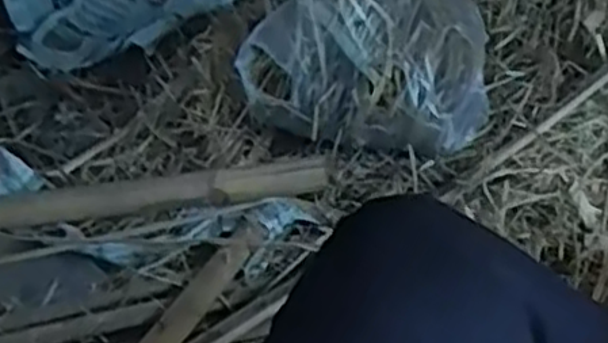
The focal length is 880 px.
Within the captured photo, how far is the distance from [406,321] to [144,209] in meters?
0.761

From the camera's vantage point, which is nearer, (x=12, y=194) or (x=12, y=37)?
(x=12, y=194)

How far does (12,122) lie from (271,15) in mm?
471

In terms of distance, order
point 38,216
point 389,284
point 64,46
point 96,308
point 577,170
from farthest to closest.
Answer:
1. point 64,46
2. point 38,216
3. point 577,170
4. point 96,308
5. point 389,284

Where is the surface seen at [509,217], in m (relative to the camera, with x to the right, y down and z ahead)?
(0.223, 0.050, 0.941)

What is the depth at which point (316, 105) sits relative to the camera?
1073 mm

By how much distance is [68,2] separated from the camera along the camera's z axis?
4.816 ft

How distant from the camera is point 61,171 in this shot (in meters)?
1.184

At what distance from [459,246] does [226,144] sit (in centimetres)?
75.4

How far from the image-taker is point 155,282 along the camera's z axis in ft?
3.152

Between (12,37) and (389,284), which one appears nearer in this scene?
(389,284)

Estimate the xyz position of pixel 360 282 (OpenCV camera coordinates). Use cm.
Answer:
(2.7, 5.2, 41.1)

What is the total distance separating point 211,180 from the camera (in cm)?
106.8

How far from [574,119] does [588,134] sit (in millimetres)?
27

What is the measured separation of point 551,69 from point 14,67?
0.855 m

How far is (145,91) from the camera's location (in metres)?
1.233

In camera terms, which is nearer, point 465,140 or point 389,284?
point 389,284

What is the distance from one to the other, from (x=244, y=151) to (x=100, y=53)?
458mm

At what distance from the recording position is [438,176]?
40.15 inches

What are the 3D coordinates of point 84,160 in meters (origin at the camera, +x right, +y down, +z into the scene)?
(-0.295, -0.015, 1.206)

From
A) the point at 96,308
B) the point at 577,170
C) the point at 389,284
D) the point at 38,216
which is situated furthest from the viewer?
the point at 38,216

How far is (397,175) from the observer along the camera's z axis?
102.8 centimetres

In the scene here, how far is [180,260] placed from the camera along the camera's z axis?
3.317ft
